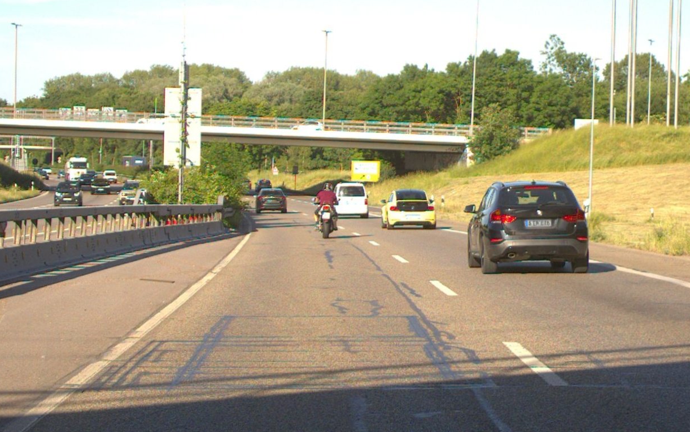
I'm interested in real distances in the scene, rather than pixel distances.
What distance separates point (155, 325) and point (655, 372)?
21.4 feet

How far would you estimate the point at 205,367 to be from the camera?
15.7 metres

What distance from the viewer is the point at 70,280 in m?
26.9

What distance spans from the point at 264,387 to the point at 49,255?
15.6 metres

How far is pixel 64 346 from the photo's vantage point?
56.6 feet

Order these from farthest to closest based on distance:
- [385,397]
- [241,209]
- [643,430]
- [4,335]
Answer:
[241,209]
[4,335]
[385,397]
[643,430]

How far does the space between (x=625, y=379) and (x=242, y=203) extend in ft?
178

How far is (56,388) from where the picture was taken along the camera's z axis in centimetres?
1411

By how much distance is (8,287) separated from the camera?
24260mm

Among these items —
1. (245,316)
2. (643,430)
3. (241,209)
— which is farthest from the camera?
(241,209)

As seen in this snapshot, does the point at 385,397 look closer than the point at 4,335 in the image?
Yes

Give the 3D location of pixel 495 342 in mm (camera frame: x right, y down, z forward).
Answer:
(1433, 1195, 18390)

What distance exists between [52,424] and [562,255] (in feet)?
63.6

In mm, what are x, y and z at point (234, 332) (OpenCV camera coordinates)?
(-1113, 1164, 19587)

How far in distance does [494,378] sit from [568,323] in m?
6.16

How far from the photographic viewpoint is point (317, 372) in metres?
15.3

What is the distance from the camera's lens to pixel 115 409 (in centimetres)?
1284

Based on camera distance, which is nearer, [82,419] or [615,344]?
[82,419]

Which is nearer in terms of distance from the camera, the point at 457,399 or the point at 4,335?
the point at 457,399

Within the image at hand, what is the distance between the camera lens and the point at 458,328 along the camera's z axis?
20122 mm

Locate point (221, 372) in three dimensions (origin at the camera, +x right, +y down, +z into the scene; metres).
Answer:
(-0.97, 1.23, 15.30)

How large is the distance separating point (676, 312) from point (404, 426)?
11288 mm

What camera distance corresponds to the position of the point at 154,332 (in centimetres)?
1932
